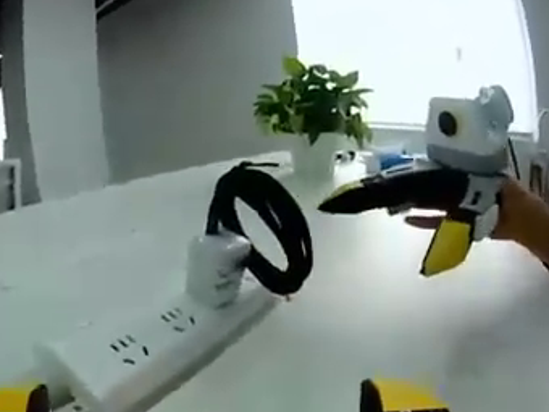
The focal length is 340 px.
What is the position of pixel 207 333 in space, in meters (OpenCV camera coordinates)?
(-0.044, 0.087, 0.220)

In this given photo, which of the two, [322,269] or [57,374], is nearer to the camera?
[57,374]

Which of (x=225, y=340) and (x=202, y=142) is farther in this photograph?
(x=202, y=142)

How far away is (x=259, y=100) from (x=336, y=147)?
0.972 ft

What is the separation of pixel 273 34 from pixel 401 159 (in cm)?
185.9

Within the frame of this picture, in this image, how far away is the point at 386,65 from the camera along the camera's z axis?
7.232 feet

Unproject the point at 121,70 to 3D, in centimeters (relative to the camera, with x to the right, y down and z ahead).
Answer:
(-150.2, -144.4, 310.0)

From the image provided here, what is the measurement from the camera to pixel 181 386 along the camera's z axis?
191 mm

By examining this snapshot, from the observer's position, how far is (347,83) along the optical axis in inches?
38.77

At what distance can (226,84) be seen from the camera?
267.8cm

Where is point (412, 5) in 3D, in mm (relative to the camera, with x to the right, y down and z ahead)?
(1052, -1393, 1989)

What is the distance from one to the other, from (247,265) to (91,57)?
3.11m

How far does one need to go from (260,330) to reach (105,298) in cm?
16.2

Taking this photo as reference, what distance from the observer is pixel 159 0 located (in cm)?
274.8

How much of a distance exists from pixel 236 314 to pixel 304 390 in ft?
0.27

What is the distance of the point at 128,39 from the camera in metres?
2.99

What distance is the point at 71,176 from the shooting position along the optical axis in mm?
2499

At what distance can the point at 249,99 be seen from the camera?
262.1 centimetres

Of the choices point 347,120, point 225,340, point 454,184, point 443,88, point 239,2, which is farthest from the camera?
point 239,2

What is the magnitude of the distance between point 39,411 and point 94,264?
346 mm

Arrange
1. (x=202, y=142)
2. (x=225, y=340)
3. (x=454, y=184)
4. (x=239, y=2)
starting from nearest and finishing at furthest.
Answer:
(x=225, y=340)
(x=454, y=184)
(x=239, y=2)
(x=202, y=142)

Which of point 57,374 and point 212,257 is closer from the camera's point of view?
point 57,374

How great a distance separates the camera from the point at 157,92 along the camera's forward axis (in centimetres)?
297.6
